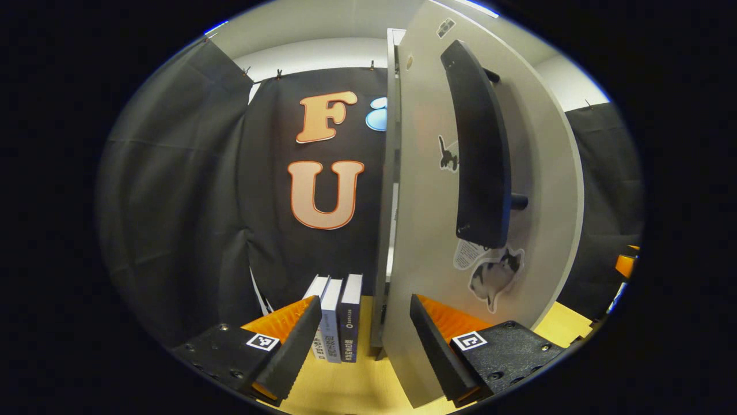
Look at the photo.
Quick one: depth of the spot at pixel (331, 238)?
73.8 cm
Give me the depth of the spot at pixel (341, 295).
35.4 cm
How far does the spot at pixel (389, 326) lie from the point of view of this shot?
26.2 cm
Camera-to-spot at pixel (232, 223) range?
64.4 cm
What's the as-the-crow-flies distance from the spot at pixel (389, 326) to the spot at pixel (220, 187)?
80.6 cm
